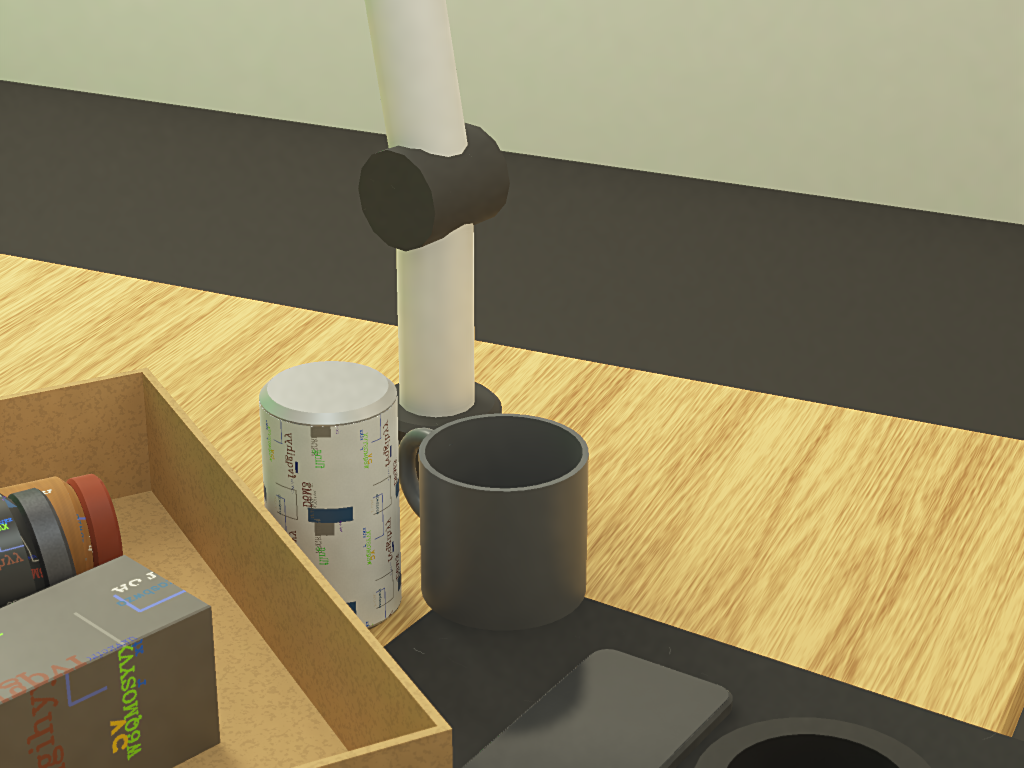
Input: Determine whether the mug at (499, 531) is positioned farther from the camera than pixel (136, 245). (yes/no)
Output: No.
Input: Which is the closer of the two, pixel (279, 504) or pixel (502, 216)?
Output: pixel (279, 504)
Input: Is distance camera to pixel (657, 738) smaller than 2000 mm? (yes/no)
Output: Yes.
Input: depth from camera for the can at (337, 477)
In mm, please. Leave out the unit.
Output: 1026
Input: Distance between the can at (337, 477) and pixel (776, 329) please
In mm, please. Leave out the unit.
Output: 1987
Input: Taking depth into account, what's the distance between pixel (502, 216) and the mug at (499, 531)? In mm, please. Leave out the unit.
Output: 2317
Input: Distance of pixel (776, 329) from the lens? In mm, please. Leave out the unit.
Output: 2960
